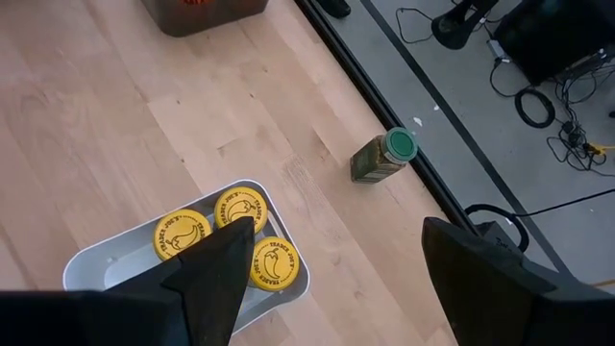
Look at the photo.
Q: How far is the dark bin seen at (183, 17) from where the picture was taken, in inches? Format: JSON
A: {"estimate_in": 16.7}
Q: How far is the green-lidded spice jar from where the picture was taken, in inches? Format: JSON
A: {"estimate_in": 15.0}
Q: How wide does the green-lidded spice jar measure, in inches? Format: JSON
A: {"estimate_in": 2.1}
